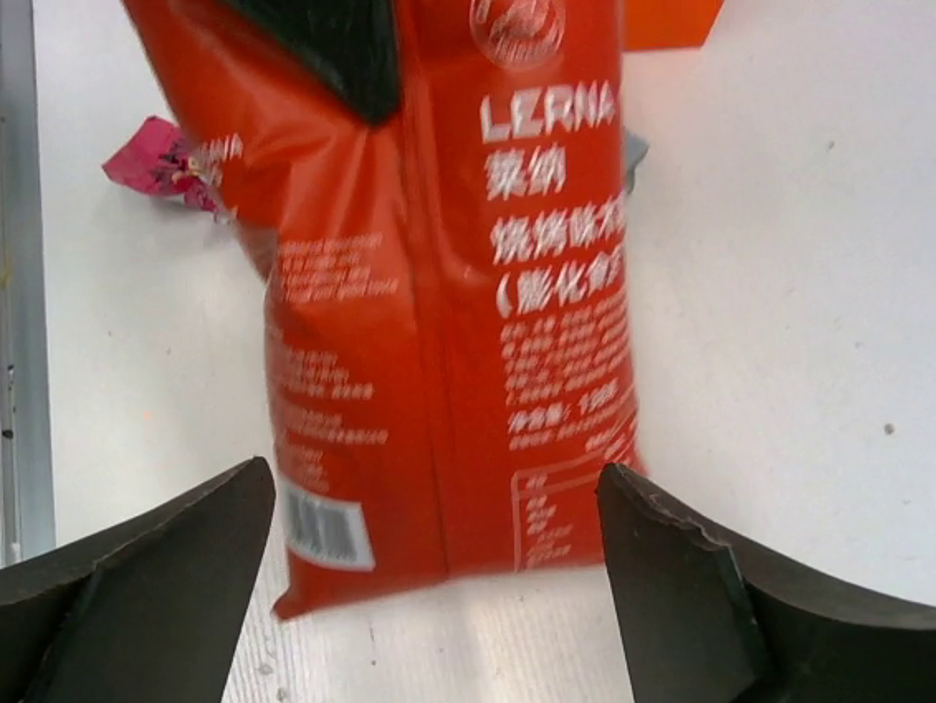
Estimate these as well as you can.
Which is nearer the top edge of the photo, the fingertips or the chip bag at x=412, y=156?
the chip bag at x=412, y=156
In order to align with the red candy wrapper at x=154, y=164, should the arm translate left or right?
left
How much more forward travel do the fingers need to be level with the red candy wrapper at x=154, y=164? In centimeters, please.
approx. 29.3cm
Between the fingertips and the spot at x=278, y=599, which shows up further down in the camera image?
the spot at x=278, y=599
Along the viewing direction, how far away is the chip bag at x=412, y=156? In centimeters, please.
approx. 19.4cm
